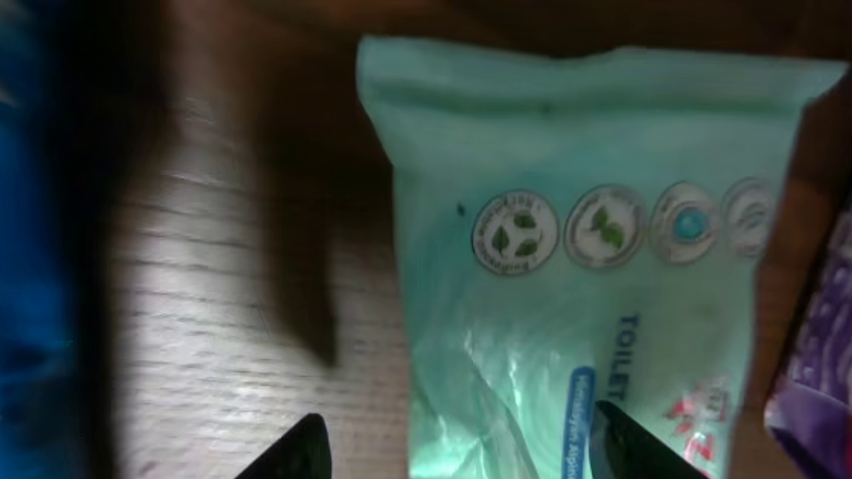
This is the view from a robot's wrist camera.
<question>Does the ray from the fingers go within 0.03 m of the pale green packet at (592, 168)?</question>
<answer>No.</answer>
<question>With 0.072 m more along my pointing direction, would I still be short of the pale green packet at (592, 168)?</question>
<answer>No.</answer>
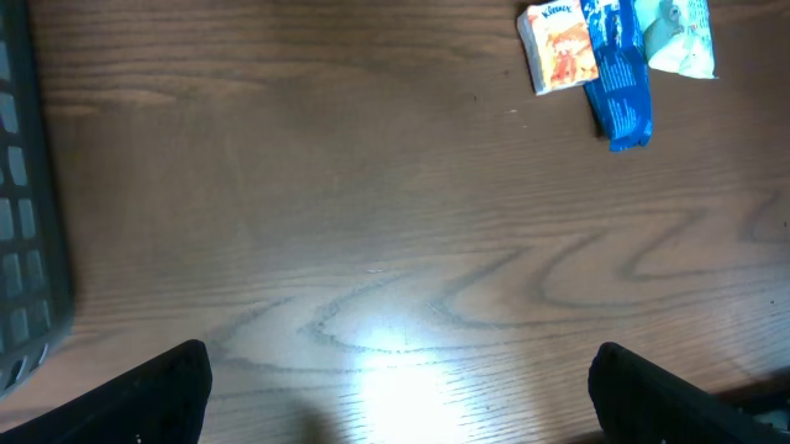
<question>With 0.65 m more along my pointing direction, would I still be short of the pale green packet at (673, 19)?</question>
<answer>No.</answer>
